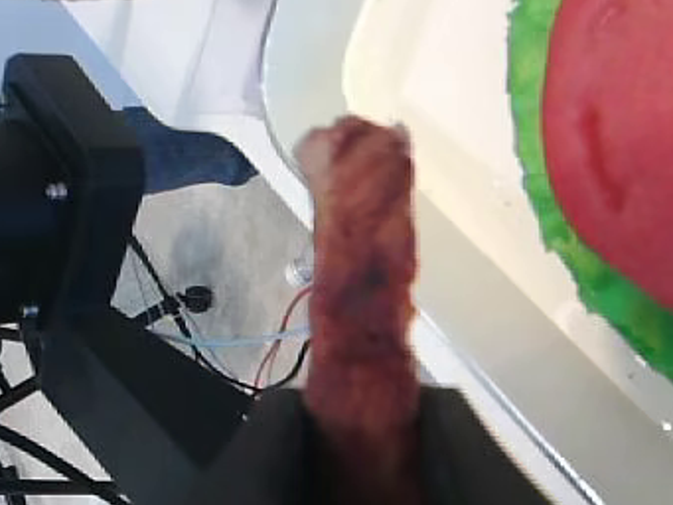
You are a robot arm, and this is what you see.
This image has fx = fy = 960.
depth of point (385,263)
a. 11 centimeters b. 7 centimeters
a
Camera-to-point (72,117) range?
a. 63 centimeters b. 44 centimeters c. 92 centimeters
b
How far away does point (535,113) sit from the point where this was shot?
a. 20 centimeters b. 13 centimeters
a
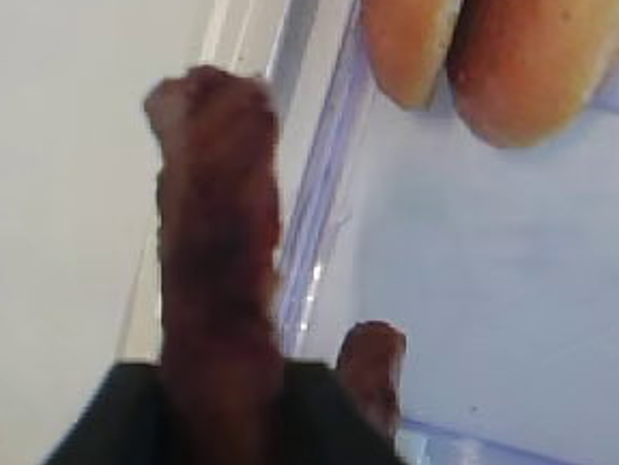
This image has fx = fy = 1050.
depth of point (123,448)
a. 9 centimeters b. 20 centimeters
a
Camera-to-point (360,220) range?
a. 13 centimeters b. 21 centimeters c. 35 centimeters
c
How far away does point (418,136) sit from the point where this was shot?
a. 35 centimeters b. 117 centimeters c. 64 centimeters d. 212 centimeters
a
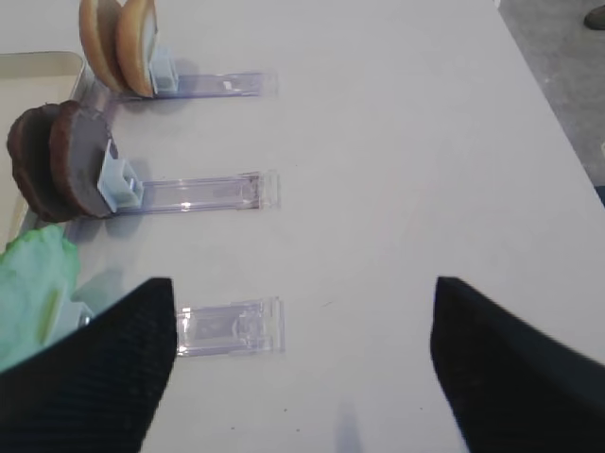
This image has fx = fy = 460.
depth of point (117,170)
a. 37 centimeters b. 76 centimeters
a
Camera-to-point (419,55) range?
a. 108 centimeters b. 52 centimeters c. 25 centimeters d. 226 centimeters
b
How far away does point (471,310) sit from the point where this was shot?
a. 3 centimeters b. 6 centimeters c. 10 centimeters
c
